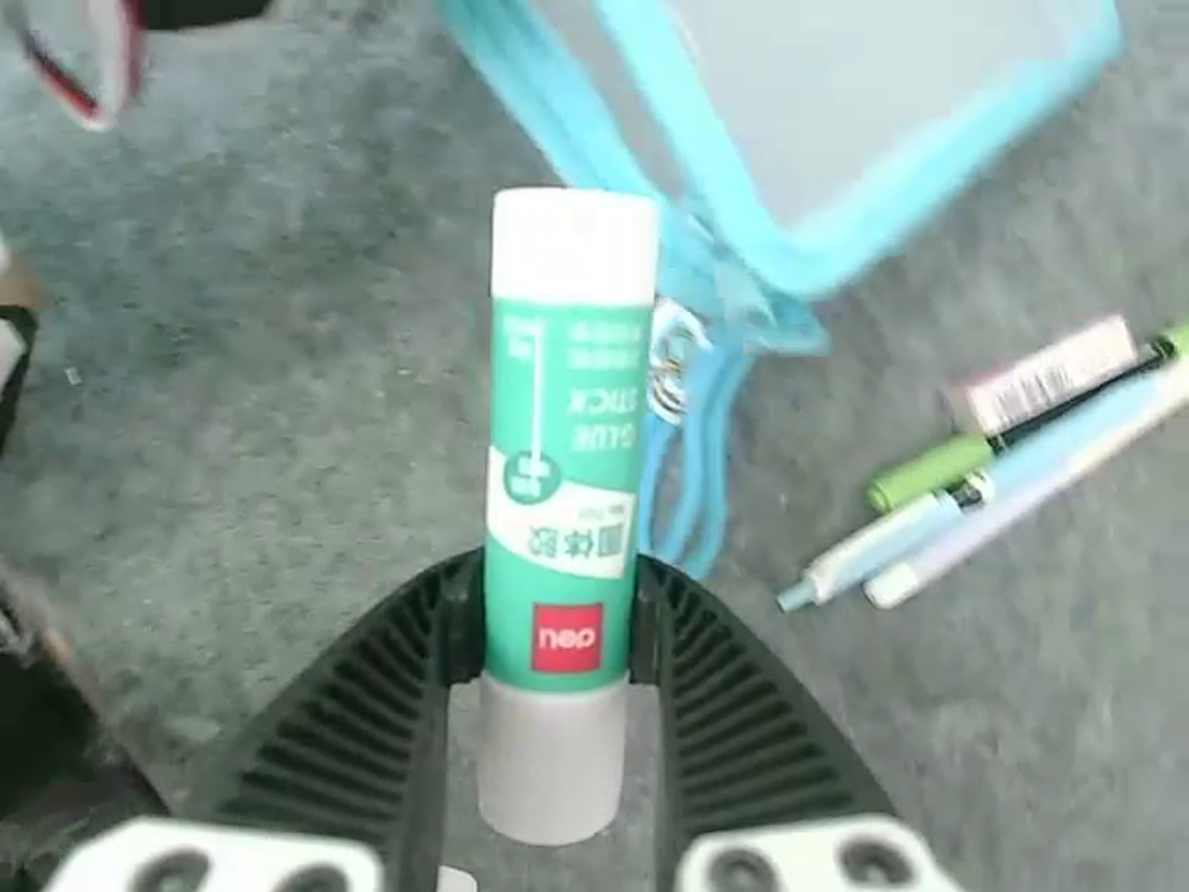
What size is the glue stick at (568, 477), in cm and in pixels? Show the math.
Physical size: about 9.2 cm
Edges: (558, 845), (577, 191)
Size in the image = sqrt((577 - 558)^2 + (845 - 191)^2) = 654 px
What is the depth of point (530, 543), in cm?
11.5
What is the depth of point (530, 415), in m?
0.112
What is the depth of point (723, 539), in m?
0.267
